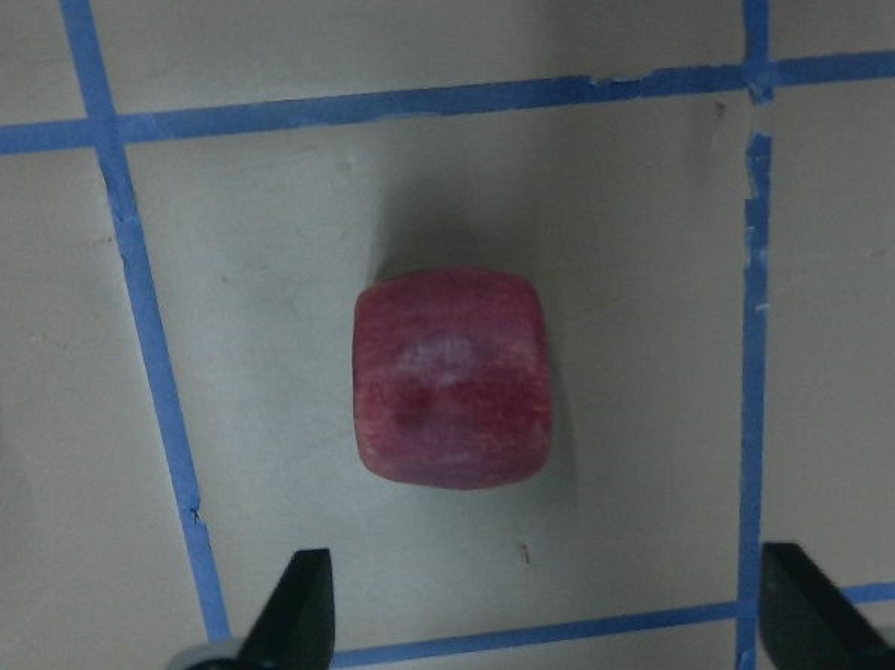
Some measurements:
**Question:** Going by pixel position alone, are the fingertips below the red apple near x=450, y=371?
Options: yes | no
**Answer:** yes

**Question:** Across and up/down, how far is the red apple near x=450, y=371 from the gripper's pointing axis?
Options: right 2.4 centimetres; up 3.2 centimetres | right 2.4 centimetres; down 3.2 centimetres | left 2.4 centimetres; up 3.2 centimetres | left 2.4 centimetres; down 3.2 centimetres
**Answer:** left 2.4 centimetres; up 3.2 centimetres

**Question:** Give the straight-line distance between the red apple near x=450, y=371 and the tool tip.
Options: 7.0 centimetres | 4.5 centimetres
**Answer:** 7.0 centimetres

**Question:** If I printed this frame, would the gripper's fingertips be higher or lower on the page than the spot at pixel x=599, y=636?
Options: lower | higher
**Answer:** higher

